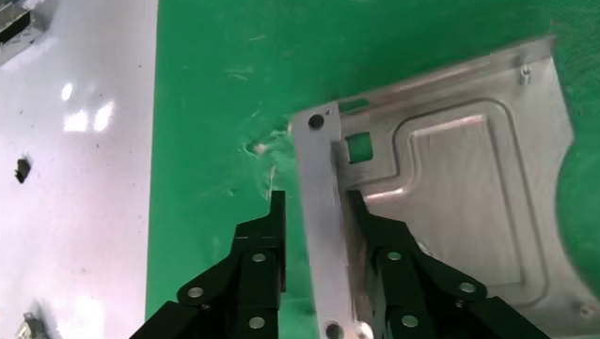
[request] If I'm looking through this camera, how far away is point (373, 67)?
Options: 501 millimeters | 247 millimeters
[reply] 247 millimeters
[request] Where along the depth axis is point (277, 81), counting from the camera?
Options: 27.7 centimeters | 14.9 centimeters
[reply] 27.7 centimeters
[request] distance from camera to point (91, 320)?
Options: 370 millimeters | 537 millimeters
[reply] 370 millimeters
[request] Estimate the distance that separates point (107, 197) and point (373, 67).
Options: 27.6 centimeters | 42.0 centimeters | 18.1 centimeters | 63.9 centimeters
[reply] 27.6 centimeters
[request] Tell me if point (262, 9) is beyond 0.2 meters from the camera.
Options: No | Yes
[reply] Yes
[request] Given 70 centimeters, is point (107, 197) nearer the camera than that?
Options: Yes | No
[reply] Yes
